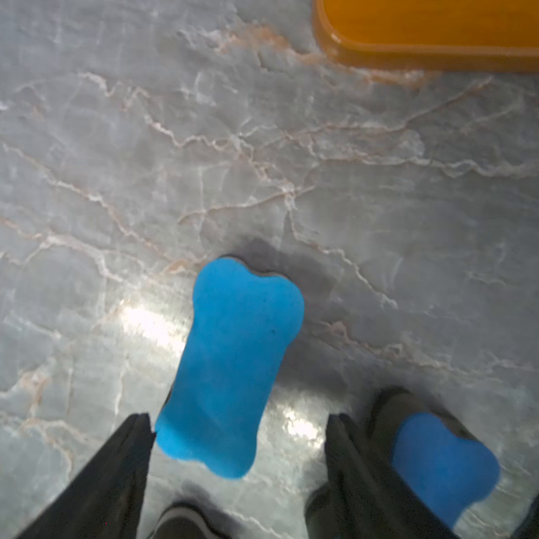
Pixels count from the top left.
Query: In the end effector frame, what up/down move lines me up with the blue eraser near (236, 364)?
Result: up by 14mm
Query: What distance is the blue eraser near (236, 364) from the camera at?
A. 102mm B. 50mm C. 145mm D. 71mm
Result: A. 102mm
